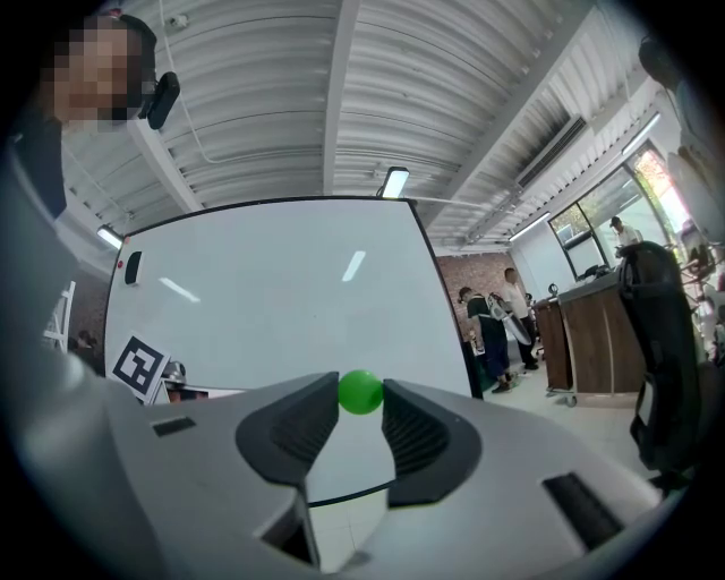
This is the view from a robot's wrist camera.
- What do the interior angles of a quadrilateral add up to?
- The interior angles of a quadrilateral add up to 360 degrees.
- What distance separates pixel (465,213) from the magnet at (360,391) (meters)?
- Approx. 3.71 metres
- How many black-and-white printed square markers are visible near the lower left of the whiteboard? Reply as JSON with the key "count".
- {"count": 1}
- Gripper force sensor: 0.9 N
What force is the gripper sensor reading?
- The gripper force sensor reads 0.9 N.
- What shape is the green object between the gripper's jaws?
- Round, like a ball
- How far away does pixel (402,332) sit from the point where this was shot (meters)?
- Approx. 0.45 metres
- What's the camera's distance to the magnet at (360,391) (meters)?
- Approx. 0.10 metres
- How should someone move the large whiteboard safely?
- Hold it firmly by its frame with two people and keep it steady so it doesn't tip.
